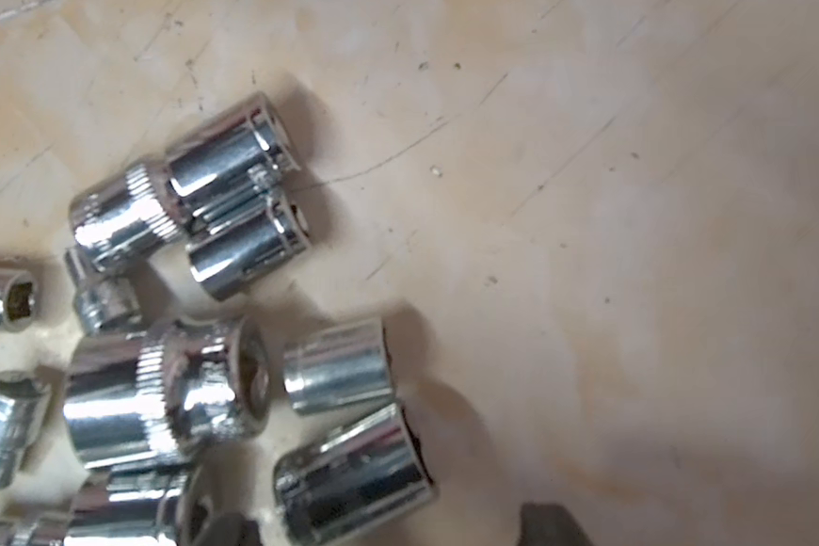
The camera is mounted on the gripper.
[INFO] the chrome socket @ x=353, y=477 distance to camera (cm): 11.3
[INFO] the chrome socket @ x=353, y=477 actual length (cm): 2.7
